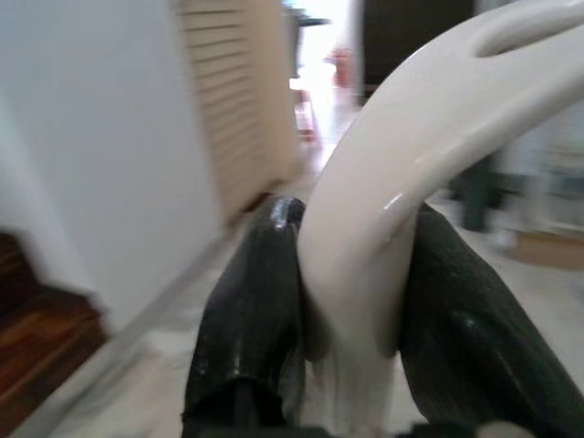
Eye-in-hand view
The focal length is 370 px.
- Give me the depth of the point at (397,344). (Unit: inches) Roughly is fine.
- 3in
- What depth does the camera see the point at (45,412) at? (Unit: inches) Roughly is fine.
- 34in
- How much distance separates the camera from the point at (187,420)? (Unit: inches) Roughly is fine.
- 3in
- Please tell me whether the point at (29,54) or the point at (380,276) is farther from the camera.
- the point at (29,54)
